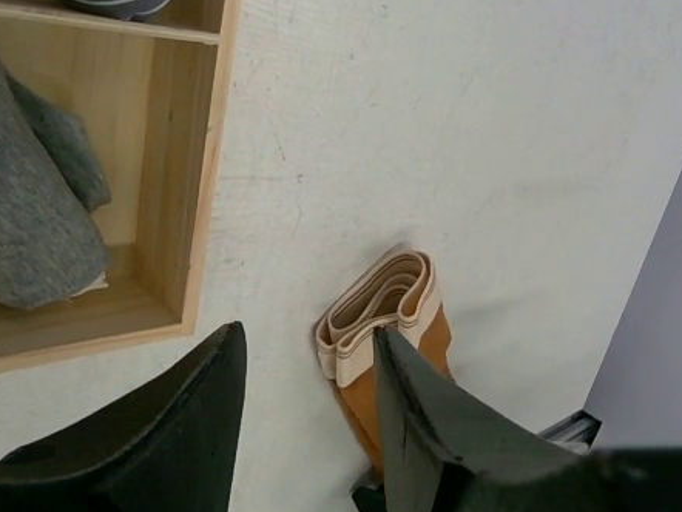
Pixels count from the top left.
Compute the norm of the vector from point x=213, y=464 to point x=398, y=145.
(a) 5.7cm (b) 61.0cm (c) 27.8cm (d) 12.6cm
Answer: c
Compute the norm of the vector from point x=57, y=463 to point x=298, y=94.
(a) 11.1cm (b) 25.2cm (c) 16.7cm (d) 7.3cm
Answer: b
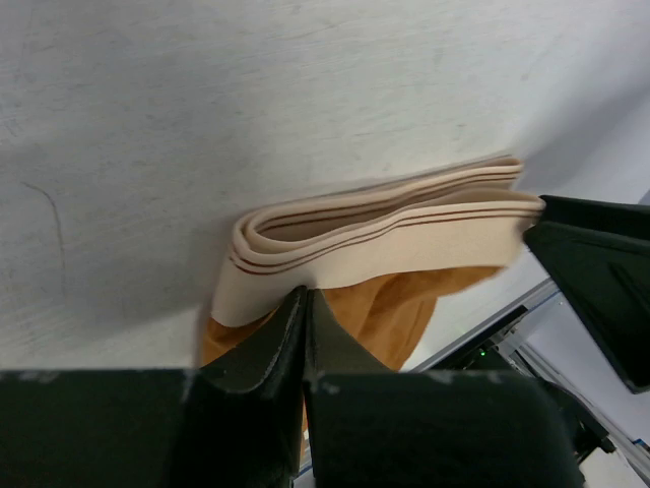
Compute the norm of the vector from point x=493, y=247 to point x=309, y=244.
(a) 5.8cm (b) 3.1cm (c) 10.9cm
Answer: c
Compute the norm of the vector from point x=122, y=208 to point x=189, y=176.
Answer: 1.8cm.
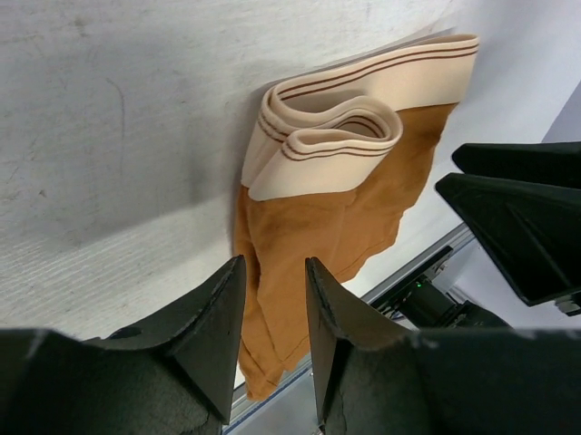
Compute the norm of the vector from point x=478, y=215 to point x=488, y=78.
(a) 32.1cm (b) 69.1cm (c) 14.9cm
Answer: c
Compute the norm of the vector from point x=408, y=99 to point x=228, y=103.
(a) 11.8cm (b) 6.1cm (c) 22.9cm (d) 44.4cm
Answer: a
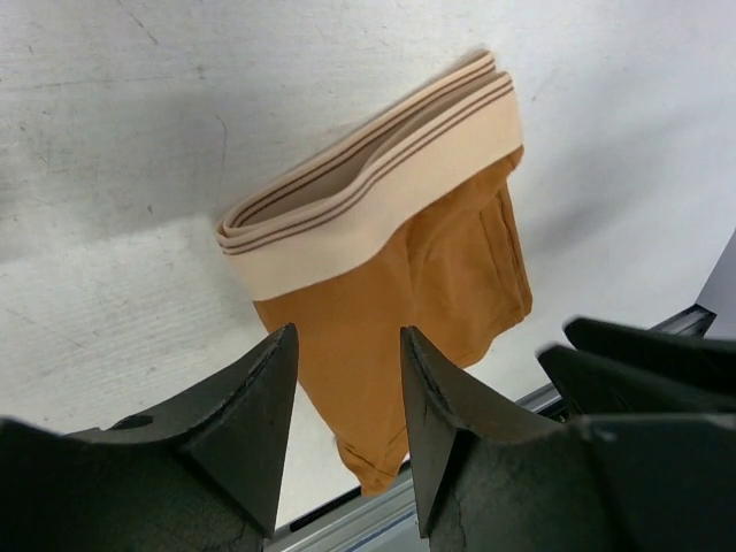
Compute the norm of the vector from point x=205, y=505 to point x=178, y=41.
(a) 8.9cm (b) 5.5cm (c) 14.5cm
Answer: c
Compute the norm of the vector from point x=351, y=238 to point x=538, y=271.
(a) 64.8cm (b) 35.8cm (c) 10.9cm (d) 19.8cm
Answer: d
